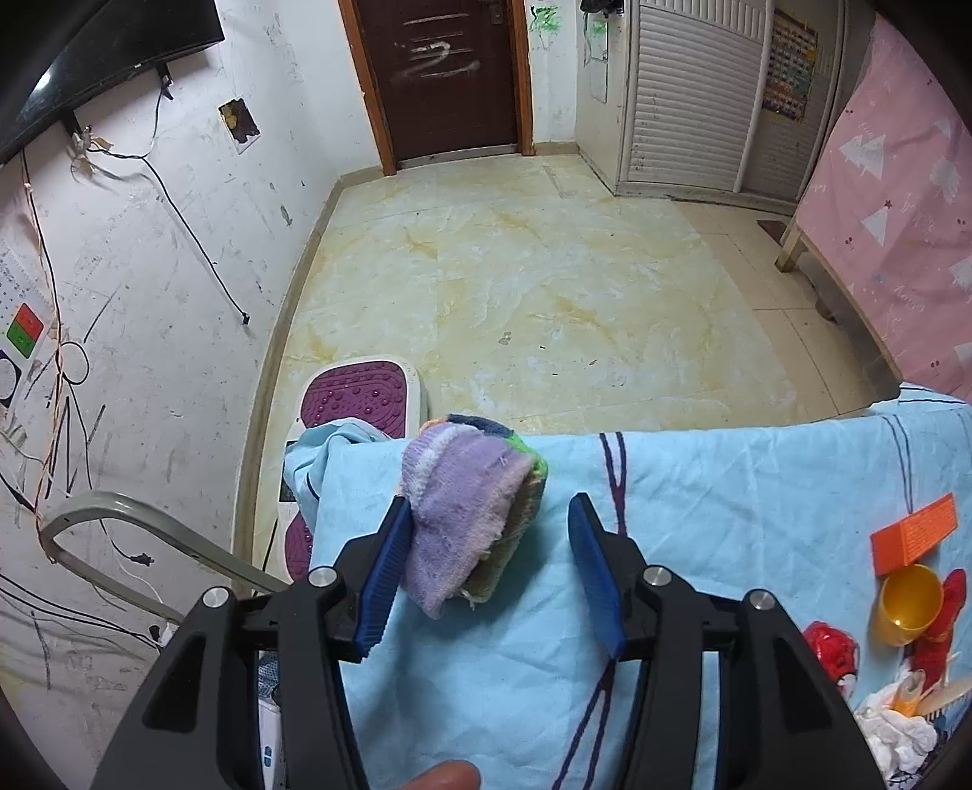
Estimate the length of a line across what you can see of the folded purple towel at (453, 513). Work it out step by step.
True size ~ 4.4 cm
Edges: (399, 483), (516, 549)
Apparent size = sqrt((516 - 399)**2 + (549 - 483)**2) = 134 px
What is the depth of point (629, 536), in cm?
12.6
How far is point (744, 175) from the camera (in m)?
1.33
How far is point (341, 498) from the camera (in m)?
0.14
